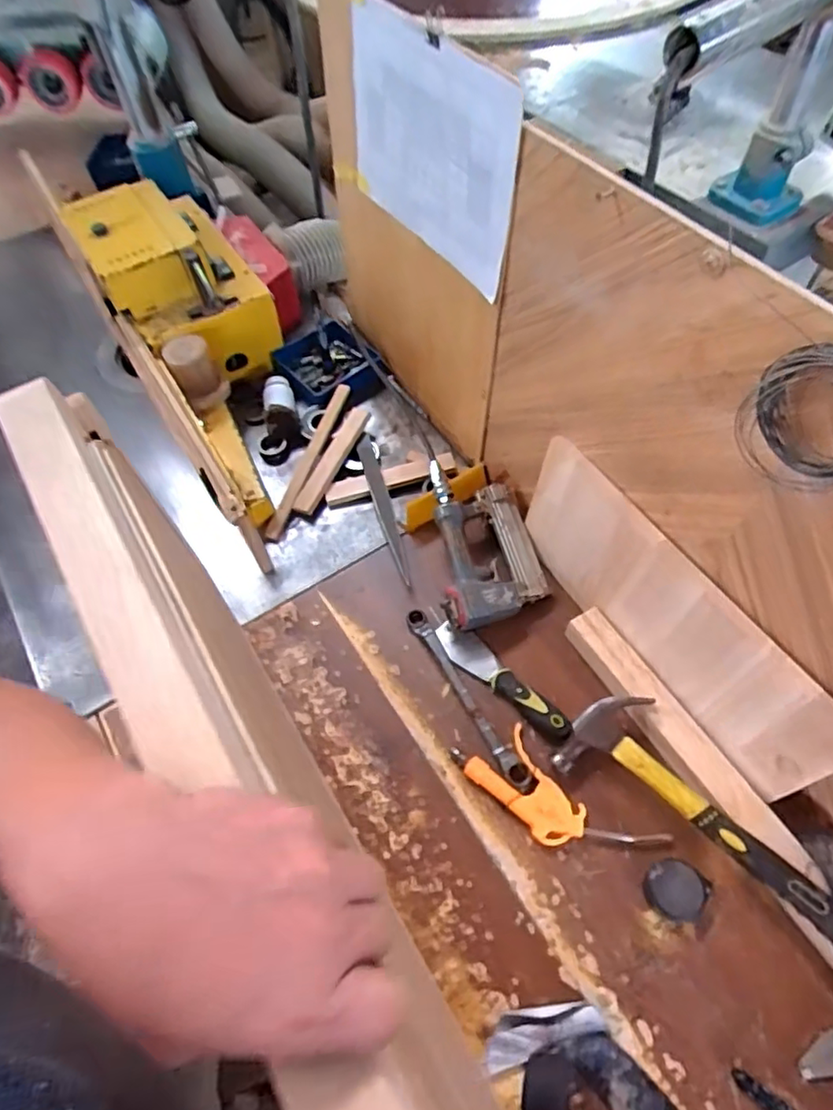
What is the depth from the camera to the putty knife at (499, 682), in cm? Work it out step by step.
Opposite edges: (439, 625), (567, 740)
Real span across the line of sight ≈ 21.0 cm
Span in pixels = √((567 − 439)² + (740 − 625)²) = 172 px
Focal length ≈ 630 px
Depth = focal length × real span / span in pixels = 630 × 21.0 / 172 = 76.9 cm
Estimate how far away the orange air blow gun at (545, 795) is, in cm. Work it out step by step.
Opposite edges: (451, 750), (673, 843)
Real span across the line of sight ≈ 27.3 cm
Span in pixels = √((673 − 451)² + (843 − 750)²) = 241 px
Depth = focal length × real span / span in pixels = 630 × 27.3 / 241 = 71.4 cm
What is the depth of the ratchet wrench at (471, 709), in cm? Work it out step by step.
Opposite edges: (409, 612), (527, 791)
Real span across the line of sight ≈ 26.6 cm
Span in pixels = √((527 − 409)² + (791 − 612)²) = 214 px
Depth = focal length × real span / span in pixels = 630 × 26.6 / 214 = 78.3 cm
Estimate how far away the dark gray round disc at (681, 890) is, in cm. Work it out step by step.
Opposite edges: (647, 871), (704, 910)
Real span across the line of sight ≈ 7.3 cm
Span in pixels = √((704 − 647)² + (910 − 871)²) = 69 px
Depth = focal length × real span / span in pixels = 630 × 7.3 / 69 = 66.7 cm
